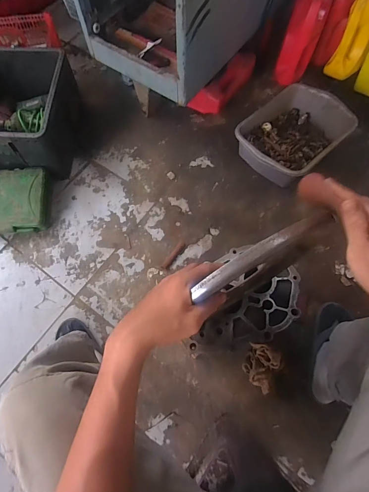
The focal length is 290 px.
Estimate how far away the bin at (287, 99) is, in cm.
99.9
